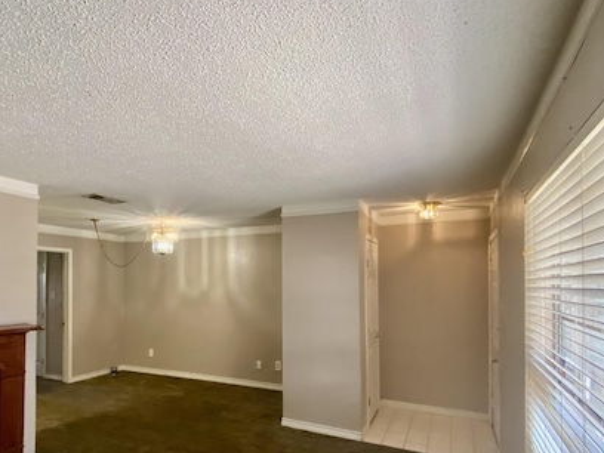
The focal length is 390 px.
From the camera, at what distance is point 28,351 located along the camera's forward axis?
2.95 metres

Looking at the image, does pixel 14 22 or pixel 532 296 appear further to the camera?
pixel 532 296

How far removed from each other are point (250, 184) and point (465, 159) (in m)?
1.59

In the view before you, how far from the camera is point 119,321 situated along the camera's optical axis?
641 centimetres

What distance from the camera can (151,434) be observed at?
363 centimetres

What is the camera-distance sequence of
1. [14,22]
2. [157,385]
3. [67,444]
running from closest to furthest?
[14,22], [67,444], [157,385]

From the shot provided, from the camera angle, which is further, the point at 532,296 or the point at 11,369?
the point at 11,369

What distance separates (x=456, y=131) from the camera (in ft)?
7.59

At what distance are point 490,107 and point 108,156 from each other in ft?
7.14

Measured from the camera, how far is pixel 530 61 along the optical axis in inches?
64.9

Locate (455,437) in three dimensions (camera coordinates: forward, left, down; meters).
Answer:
(3.90, -1.52, 2.14)

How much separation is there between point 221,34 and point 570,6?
3.47 feet

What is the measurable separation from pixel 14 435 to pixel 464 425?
4.36 metres

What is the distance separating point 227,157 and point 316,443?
9.16 ft

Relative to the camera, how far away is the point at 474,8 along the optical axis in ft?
4.35

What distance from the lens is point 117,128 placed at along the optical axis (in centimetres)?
207

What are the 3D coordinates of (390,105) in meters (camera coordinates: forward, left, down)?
(1.96, -0.39, -0.54)

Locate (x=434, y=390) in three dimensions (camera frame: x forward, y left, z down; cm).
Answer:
(471, -157, 200)

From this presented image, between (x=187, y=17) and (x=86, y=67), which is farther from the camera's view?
(x=86, y=67)

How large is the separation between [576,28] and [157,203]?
3.46 meters

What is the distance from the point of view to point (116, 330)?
6.33 m

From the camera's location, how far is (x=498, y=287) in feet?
12.0

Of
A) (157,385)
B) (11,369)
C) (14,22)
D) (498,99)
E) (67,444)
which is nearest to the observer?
(14,22)
